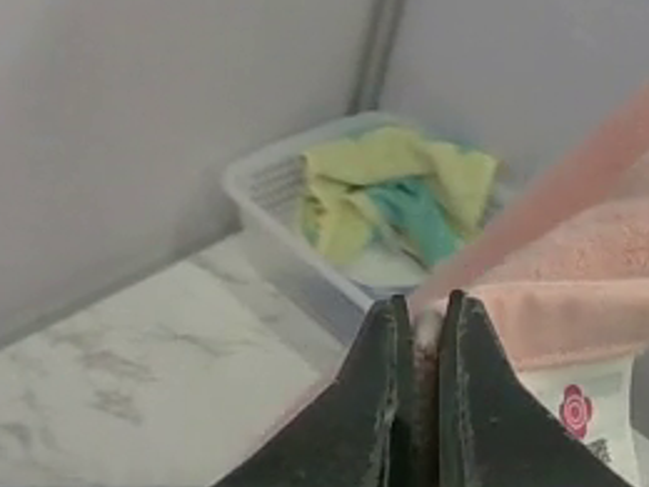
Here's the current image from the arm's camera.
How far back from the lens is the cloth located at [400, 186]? Approximately 108.8 cm.
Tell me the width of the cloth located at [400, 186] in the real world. Approximately 12.8 cm.
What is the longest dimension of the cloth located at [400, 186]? Approximately 19.5 cm.
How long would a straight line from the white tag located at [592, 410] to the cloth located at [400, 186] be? Approximately 90.7 cm.
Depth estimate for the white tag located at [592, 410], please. Approximately 18.6 cm.
